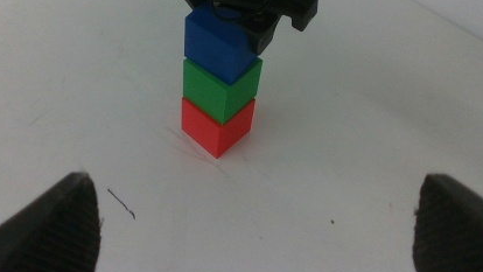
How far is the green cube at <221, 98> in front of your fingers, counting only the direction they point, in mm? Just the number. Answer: 314
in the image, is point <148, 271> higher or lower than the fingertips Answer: lower
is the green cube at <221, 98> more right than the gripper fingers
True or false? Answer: false
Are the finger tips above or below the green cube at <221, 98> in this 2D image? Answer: below
